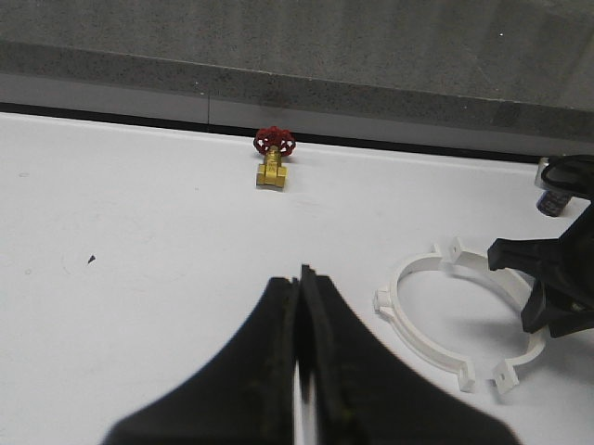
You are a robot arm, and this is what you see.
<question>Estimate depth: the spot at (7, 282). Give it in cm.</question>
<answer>39.5 cm</answer>
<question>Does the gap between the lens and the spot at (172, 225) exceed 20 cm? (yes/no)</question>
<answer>yes</answer>
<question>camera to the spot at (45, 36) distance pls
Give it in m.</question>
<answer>0.535 m</answer>
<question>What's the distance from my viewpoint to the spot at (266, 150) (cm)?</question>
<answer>57.2 cm</answer>
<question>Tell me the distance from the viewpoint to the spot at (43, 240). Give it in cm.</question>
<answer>43.4 cm</answer>
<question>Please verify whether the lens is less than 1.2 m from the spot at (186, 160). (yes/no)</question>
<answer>yes</answer>
